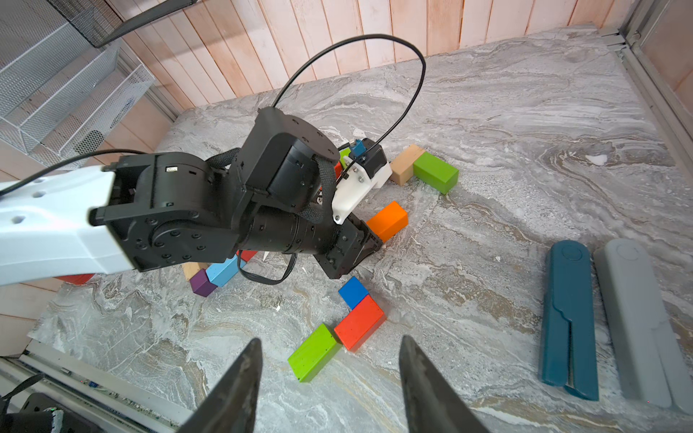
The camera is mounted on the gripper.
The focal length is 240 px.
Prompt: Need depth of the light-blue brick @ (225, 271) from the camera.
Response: 409 millimetres or so.

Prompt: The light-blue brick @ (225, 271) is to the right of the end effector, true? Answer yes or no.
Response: No

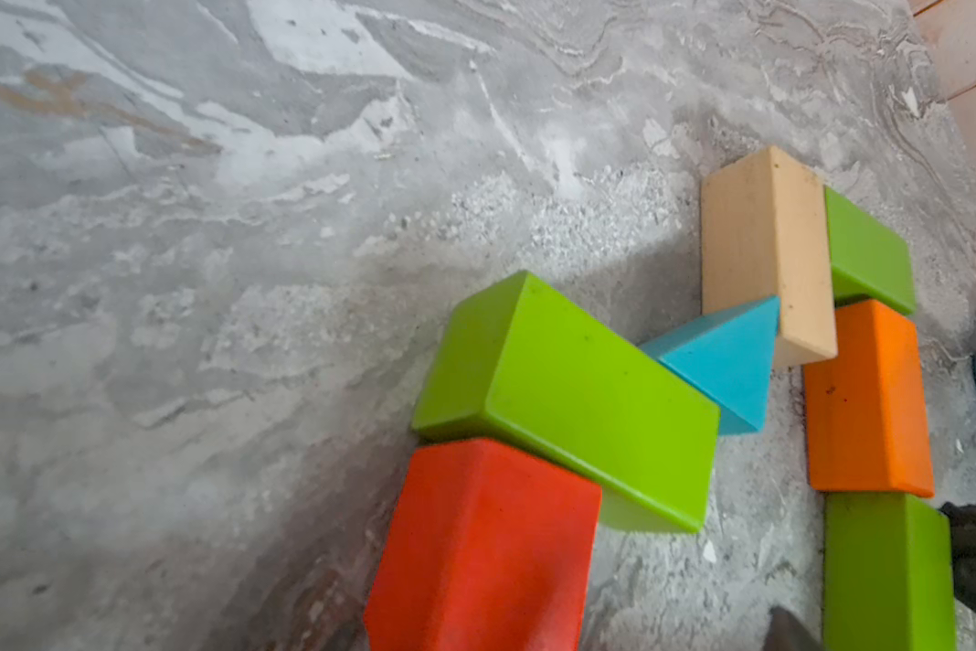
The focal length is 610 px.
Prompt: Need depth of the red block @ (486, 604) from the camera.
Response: 96 millimetres or so.

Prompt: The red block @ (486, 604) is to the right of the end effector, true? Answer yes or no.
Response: No

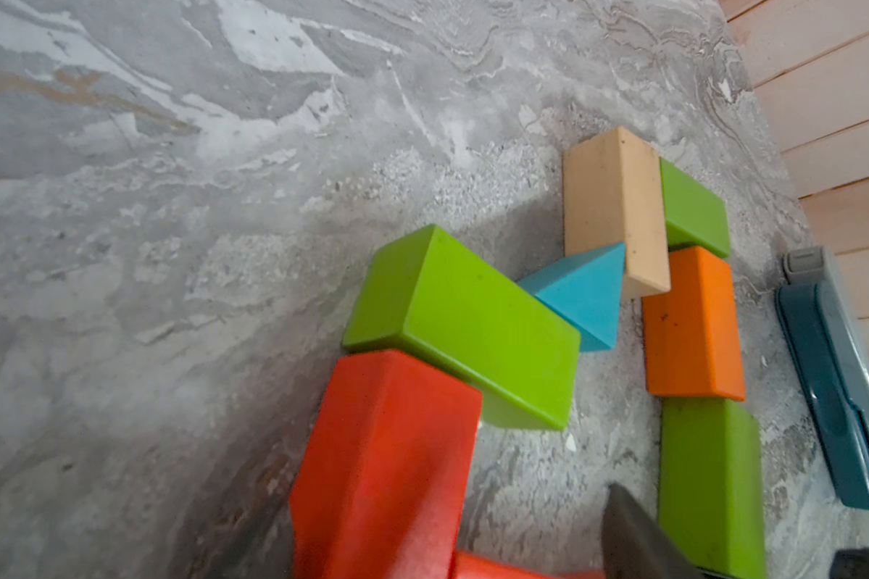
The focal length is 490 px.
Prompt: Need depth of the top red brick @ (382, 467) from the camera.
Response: 95 millimetres or so.

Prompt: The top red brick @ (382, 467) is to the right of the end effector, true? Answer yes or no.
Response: No

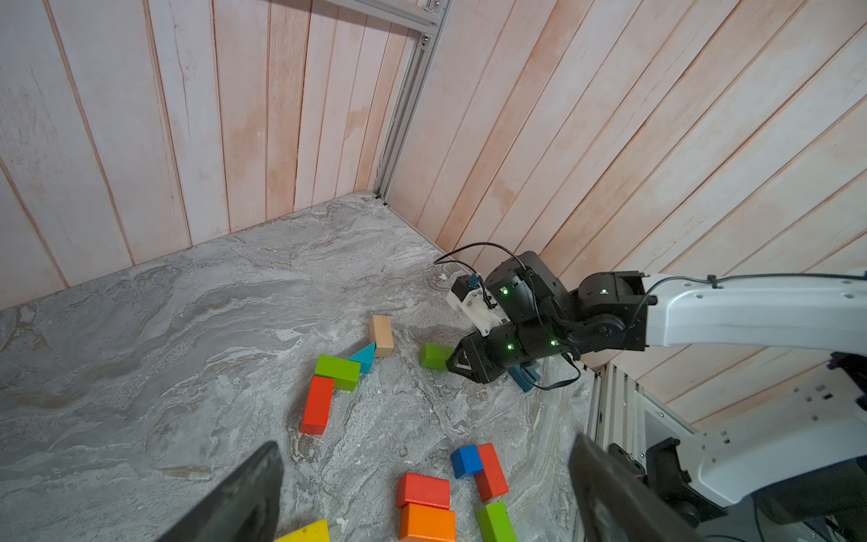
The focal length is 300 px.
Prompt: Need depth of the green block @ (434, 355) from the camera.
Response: 514 millimetres or so.

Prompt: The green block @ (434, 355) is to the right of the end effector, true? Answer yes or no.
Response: Yes

